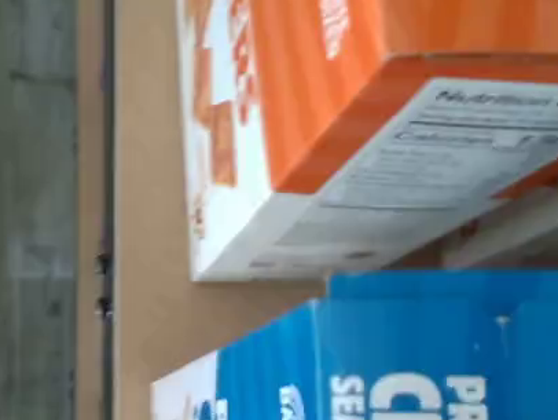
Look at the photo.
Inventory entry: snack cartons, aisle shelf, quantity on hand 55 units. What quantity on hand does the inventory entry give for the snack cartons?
The entry gives a quantity on hand of 55 units.
Find the distance between the spot at pixel x=260, y=183 and the camera. Reply in plain English.
About 22.6 cm from the camera.
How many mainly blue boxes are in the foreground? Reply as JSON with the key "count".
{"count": 1}
I'd like the distance from the camera to the orange carton at x=360, y=58. Reply in plain English.
That's 15.2 cm.
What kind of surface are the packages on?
They are on a plain tan or light brown surface that looks like a shelf or board.
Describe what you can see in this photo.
An orange and white box with a nutrition label fills the upper right, and a blue box with white lettering is at the lower right. Both are against a tan surface, with a dark narrow strip and a blurry greyish area along the left side. The picture is blurry and appears to be turned on its side.
